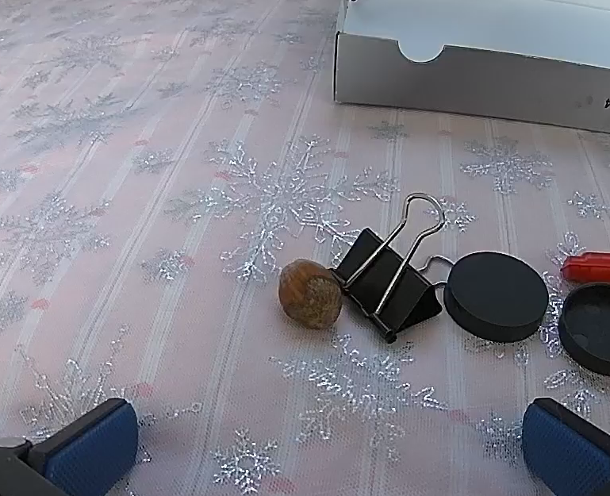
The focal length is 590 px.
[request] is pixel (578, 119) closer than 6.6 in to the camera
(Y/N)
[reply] N
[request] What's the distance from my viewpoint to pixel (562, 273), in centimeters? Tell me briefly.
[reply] Seen from the camera, pixel (562, 273) lies at a depth of 18.9 cm.
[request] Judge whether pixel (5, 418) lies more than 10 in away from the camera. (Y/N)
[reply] N
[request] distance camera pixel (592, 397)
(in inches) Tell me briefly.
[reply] Pixel (592, 397) is at a depth of 6.1 in.
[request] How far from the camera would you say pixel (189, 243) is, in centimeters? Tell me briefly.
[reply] Seen from the camera, pixel (189, 243) lies at a depth of 20.4 cm.
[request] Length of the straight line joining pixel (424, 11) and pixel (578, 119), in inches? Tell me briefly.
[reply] The actual distance between pixel (424, 11) and pixel (578, 119) is close to 6.4 in.
